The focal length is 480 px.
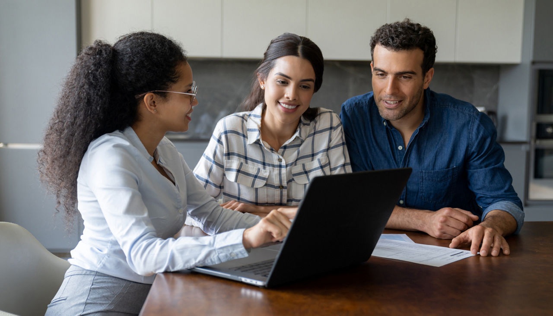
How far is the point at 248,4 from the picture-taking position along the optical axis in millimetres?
3693

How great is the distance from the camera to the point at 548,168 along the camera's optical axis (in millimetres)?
3834

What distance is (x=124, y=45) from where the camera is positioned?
127 centimetres

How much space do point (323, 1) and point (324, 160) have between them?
221 cm

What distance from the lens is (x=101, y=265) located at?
3.80 feet

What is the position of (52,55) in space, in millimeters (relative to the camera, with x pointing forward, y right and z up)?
(3529, -1649, 751)

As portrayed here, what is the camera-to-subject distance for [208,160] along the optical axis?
183cm

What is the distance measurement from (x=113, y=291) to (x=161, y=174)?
0.31m

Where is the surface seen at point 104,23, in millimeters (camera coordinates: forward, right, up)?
(3605, -1289, 1007)

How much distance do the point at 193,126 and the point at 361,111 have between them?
8.18 feet

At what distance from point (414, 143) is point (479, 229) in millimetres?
644

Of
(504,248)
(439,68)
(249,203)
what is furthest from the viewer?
(439,68)

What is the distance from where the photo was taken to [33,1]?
347 cm

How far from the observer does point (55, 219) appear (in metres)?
3.60

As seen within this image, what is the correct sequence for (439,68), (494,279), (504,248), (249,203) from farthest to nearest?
(439,68), (249,203), (504,248), (494,279)

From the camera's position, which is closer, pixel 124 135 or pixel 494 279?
pixel 494 279

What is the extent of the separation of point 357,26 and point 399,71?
213 centimetres

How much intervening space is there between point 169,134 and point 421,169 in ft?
8.90

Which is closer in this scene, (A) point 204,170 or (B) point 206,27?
(A) point 204,170

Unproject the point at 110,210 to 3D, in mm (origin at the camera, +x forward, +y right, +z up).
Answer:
(1044, -360, -115)

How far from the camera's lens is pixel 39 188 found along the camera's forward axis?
3.56 metres

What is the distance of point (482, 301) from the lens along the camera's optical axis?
2.83ft

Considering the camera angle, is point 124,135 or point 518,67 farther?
point 518,67
